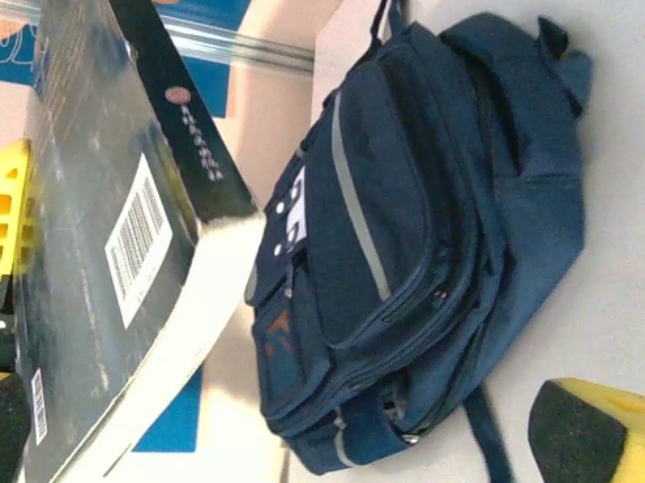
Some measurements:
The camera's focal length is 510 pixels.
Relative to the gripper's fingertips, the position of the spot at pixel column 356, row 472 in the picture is lower.
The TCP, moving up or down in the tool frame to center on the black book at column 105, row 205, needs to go 13mm up.
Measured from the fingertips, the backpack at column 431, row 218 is 268mm away.
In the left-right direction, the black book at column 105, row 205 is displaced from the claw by 47mm to the left.
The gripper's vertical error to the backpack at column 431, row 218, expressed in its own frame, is 79mm down.
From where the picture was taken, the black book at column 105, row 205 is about 138mm away.
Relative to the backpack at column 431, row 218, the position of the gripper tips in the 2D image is lower.
